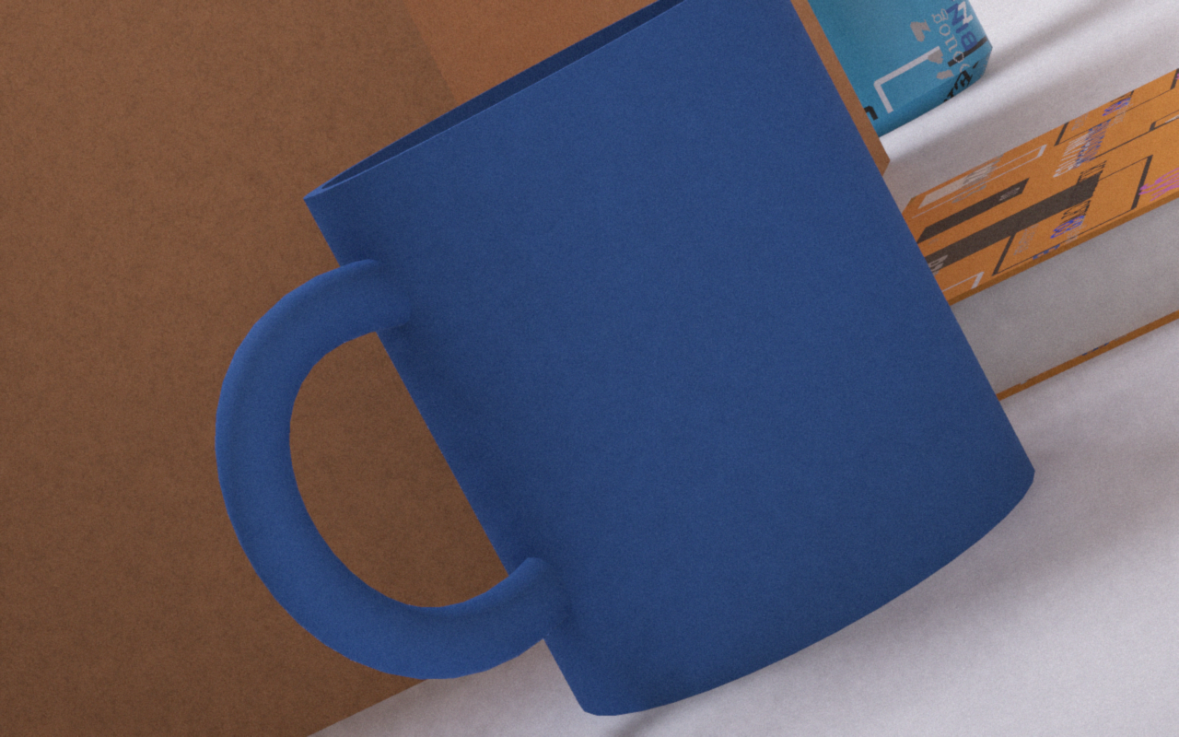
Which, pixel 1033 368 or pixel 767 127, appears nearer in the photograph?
pixel 767 127

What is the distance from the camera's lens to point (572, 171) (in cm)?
42.7

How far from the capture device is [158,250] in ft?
1.77

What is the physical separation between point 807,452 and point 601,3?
243 millimetres

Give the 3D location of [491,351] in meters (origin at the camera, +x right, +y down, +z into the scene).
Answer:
(-0.013, -0.002, 0.437)

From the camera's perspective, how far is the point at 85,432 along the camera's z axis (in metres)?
0.55

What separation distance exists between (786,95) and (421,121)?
0.333ft

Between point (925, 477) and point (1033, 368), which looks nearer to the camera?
point (925, 477)

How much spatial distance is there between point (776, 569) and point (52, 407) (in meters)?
0.16

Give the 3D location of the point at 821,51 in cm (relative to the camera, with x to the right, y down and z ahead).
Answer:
(6.4, -8.8, 89.3)

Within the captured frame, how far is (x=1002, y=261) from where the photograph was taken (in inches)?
20.93

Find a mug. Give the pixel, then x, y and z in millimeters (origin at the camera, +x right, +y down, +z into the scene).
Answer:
[636, 368], at (6, 0, 431)

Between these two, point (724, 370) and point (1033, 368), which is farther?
point (1033, 368)

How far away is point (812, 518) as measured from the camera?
0.43 metres

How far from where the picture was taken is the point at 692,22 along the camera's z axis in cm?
43.2

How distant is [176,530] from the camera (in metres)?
0.55

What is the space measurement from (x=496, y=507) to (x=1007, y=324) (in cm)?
11.1

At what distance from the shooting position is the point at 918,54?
0.98 metres
